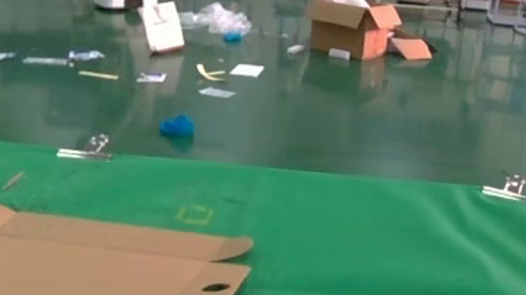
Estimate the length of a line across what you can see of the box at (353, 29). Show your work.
Physical span ≈ 60.4 cm
Endpoints: (311, 26), (387, 33)
Apparent span = √((387 - 311)² + (33 - 26)²) = 76 px
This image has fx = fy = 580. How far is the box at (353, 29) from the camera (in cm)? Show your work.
Depth = focal length × physical span / apparent span = 580 × 60.4 / 76 = 460.9 cm
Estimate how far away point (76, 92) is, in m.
3.161
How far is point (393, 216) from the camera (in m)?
0.703
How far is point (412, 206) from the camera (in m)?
0.731
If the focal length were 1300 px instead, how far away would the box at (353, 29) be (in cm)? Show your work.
Depth = focal length × physical span / apparent span = 1300 × 60.4 / 76 = 1033.2 cm
